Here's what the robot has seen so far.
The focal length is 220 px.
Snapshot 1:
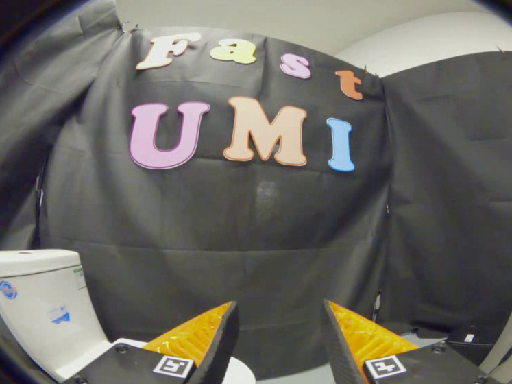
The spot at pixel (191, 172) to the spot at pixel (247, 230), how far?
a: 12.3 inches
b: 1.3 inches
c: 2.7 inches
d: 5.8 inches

a

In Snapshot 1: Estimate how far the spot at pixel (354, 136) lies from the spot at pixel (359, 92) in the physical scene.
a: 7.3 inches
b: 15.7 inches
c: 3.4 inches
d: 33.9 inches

b

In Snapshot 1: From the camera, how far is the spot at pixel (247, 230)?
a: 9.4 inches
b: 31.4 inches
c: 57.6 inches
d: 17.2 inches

b

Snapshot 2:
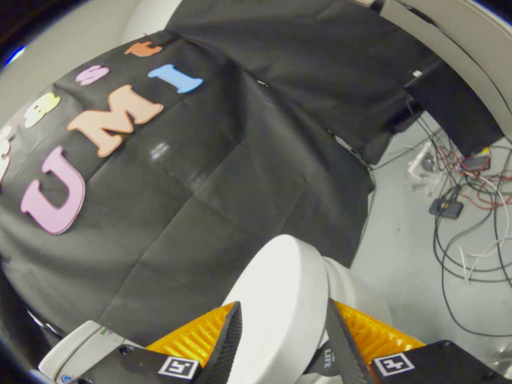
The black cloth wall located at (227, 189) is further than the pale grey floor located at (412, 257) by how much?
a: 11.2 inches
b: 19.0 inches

a

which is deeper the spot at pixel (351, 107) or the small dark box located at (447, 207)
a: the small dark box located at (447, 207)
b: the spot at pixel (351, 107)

b

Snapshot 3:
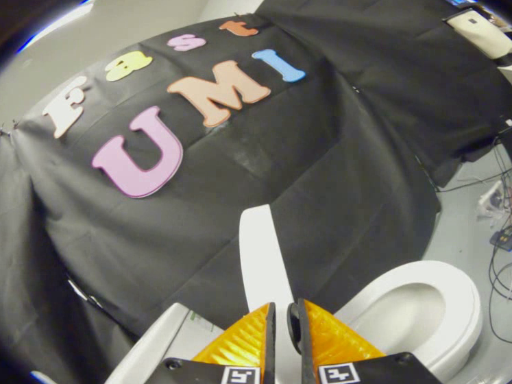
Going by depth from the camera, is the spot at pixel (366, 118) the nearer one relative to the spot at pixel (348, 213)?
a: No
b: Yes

a

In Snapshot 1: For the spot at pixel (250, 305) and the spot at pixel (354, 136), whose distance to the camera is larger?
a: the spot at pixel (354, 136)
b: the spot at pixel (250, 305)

a

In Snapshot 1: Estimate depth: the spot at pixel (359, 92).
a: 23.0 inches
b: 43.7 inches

b

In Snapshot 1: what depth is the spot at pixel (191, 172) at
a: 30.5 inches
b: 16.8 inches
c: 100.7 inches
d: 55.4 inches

a

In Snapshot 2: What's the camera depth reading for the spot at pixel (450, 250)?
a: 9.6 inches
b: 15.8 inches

b

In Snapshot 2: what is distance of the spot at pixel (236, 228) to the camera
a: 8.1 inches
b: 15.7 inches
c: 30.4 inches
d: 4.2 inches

c

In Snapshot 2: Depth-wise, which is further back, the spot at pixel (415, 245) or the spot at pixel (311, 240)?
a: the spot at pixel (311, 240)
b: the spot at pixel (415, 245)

a

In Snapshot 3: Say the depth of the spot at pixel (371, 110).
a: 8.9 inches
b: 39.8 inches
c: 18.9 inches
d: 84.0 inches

b

